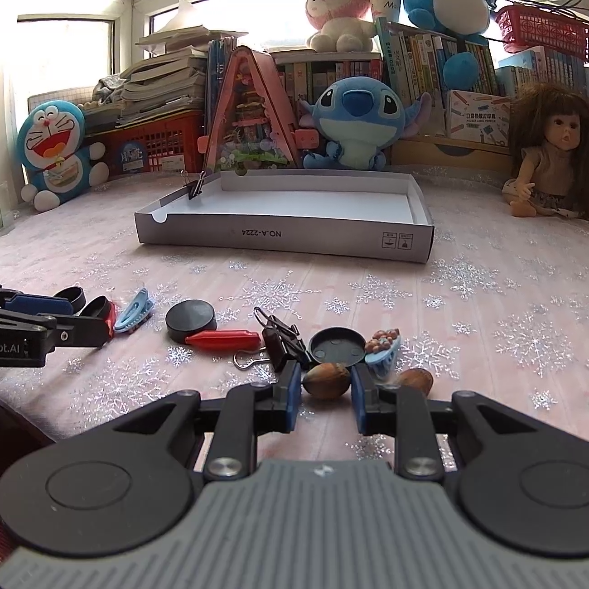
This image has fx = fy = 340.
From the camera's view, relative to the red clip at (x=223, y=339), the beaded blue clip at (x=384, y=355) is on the right.
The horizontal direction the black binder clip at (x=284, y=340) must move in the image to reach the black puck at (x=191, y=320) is left.
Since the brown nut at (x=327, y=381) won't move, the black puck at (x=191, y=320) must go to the right in the image to meet it.
